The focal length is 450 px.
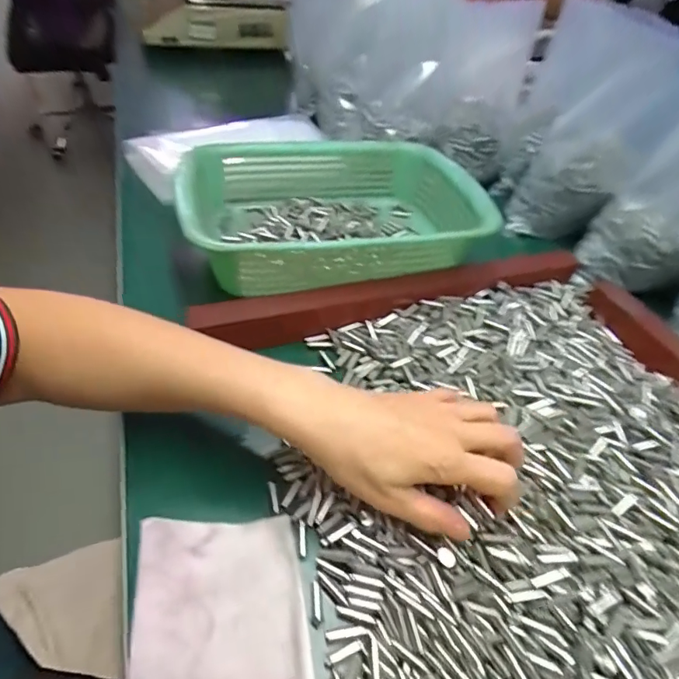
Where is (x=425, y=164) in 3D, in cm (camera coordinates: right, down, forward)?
(10.6, -21.6, 55.6)

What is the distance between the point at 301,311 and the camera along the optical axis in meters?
0.375

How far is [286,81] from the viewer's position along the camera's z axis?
43.41 inches

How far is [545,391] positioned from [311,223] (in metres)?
0.297

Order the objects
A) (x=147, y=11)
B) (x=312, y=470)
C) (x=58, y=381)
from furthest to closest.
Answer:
(x=147, y=11)
(x=312, y=470)
(x=58, y=381)

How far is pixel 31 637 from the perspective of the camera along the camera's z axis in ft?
1.180

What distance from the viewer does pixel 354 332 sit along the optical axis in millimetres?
404

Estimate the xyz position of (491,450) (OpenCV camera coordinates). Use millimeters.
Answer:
(88, 65, 261)

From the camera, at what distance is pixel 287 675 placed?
0.736 ft

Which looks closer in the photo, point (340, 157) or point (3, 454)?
point (3, 454)

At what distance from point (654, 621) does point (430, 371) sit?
20.5 cm

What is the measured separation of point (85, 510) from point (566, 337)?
0.479m

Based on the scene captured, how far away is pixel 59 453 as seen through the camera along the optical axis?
0.402 metres

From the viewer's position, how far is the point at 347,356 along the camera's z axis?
0.389m

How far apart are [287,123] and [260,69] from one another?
1.553 ft

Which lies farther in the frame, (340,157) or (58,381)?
(340,157)

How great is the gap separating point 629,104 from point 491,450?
1.437ft

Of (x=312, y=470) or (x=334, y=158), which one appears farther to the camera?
(x=334, y=158)

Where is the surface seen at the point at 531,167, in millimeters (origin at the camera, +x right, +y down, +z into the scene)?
(240, -216, 566)

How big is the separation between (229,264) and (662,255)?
1.423ft

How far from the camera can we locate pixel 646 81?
18.12 inches

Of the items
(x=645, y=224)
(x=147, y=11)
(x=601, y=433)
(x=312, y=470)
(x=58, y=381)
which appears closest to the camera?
(x=58, y=381)

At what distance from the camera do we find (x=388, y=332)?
407mm
